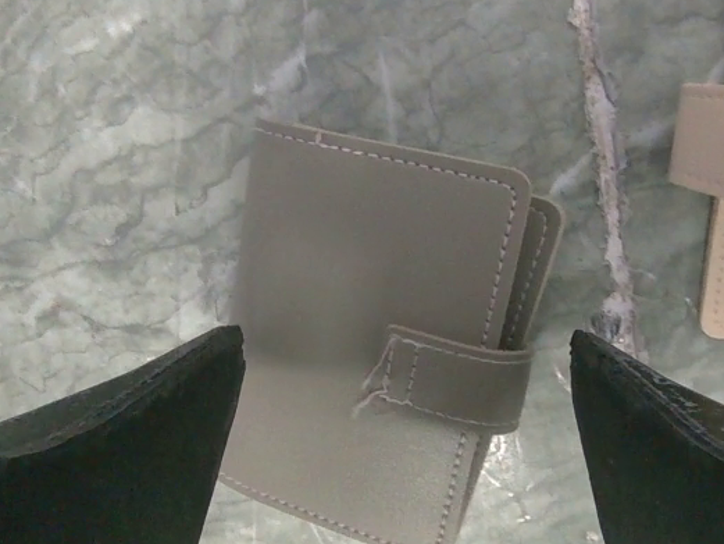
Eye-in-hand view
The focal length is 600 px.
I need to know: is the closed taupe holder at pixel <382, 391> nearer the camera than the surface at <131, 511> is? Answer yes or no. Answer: No.
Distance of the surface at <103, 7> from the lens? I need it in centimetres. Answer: 16.7 centimetres.
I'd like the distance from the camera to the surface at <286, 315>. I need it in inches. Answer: 6.3 inches.
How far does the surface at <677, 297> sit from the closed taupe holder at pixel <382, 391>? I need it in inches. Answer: 3.1 inches.
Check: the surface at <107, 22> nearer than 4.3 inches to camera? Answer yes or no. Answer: No.
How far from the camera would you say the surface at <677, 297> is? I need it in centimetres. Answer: 14.7 centimetres.
